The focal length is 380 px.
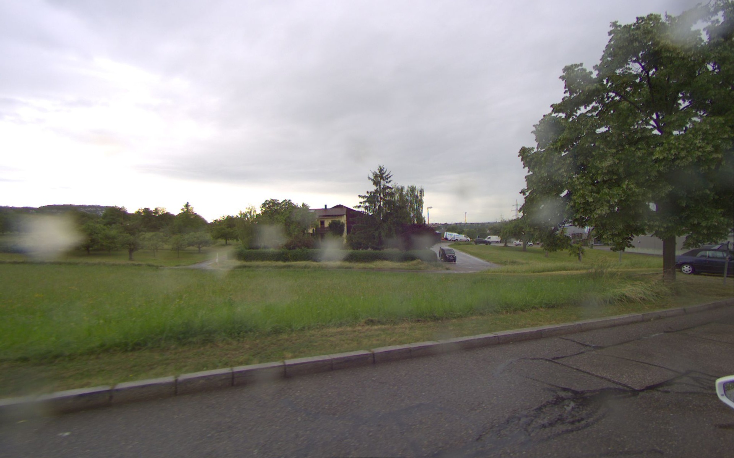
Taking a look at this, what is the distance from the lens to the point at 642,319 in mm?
6810

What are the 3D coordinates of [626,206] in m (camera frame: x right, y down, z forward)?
(7.49, -0.72, 11.00)

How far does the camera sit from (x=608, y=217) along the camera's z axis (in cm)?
1114

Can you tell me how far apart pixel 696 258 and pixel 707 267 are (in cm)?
61

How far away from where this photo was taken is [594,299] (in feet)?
27.7

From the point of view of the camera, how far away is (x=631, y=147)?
1136 centimetres

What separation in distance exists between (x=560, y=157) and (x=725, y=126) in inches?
202

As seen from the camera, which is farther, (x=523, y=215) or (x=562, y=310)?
(x=523, y=215)

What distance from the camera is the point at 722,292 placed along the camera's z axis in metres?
10.4

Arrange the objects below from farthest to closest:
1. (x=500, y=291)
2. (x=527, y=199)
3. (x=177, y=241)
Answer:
(x=177, y=241) > (x=527, y=199) > (x=500, y=291)

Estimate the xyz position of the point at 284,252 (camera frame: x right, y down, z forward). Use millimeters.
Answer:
(-12480, 2898, 55472)

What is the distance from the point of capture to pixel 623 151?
11720mm

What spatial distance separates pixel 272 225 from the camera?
2862 inches

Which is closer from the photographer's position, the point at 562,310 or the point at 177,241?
the point at 562,310

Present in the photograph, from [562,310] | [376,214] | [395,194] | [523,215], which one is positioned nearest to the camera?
[562,310]

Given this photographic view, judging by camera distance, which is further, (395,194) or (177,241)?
(177,241)

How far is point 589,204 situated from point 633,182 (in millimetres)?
1397

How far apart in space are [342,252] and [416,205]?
1908cm

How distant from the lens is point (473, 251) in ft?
225

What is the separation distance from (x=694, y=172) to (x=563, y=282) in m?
6.23

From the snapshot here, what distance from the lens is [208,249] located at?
7872 cm

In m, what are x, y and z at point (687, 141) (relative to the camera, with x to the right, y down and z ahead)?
(8.88, -2.43, 10.53)

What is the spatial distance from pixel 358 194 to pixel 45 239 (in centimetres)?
6397
